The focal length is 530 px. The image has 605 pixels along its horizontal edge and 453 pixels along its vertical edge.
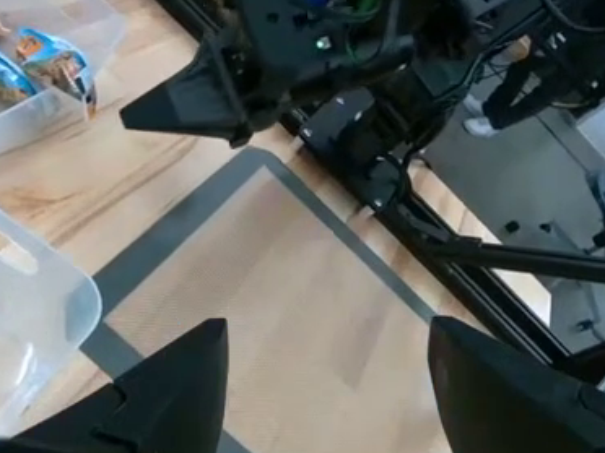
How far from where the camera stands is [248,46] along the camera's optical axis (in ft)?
0.943

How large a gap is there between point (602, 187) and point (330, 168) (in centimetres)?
260.9

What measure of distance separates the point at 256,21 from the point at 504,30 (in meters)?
0.297

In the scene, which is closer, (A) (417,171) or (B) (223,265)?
(B) (223,265)

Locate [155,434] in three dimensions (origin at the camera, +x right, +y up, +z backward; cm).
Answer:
(-1.8, -2.5, -6.2)

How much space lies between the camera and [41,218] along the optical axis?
353mm

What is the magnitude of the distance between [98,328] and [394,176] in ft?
1.241

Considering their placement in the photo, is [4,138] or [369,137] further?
[369,137]

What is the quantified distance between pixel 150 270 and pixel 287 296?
124mm

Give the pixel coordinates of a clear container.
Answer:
(7, 263)

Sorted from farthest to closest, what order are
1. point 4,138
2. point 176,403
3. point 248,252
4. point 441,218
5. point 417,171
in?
1. point 417,171
2. point 441,218
3. point 248,252
4. point 4,138
5. point 176,403

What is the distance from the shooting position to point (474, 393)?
85 millimetres

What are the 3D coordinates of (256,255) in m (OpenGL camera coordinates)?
(-0.041, -0.026, -0.459)

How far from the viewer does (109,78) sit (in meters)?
0.471

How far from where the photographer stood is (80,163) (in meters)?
0.400

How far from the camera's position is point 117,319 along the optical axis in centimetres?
34.7

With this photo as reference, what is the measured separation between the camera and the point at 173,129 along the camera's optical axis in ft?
1.122

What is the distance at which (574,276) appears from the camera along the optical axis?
54.9cm
